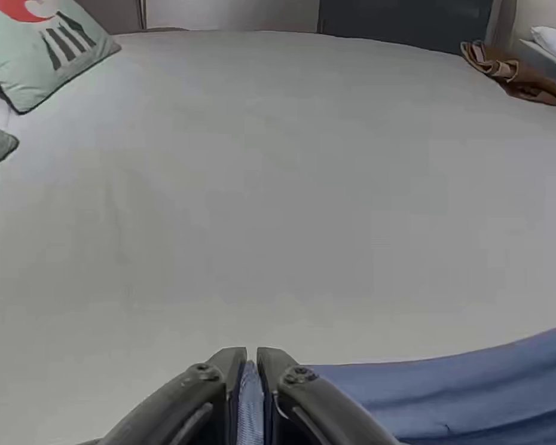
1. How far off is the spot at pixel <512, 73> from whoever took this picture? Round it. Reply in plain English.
The range from the camera to the spot at pixel <512, 73> is 74 cm.
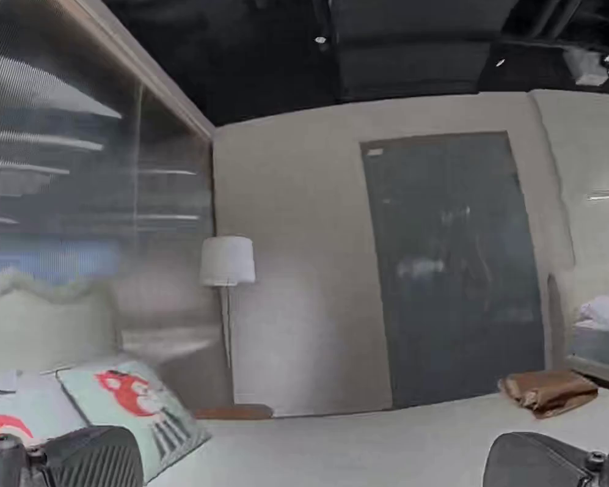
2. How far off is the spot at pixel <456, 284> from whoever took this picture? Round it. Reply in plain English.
The range from the camera to the spot at pixel <456, 284> is 274 cm.
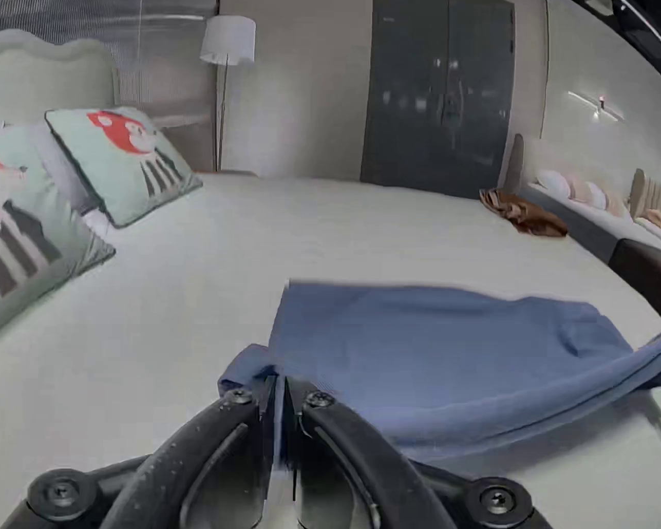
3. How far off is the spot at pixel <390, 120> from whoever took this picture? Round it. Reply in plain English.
The range from the camera to the spot at pixel <390, 120> is 243 cm.
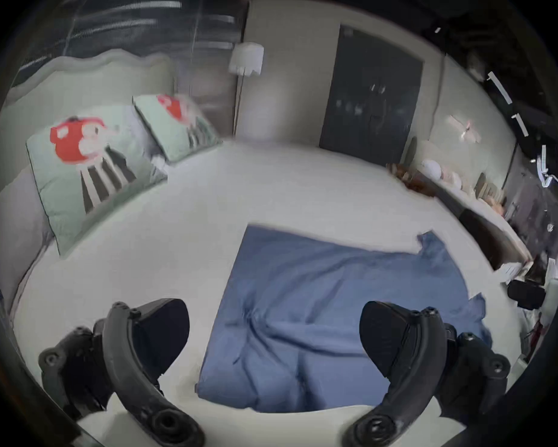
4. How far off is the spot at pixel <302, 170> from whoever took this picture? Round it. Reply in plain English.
The range from the camera to the spot at pixel <302, 170> is 71 cm.
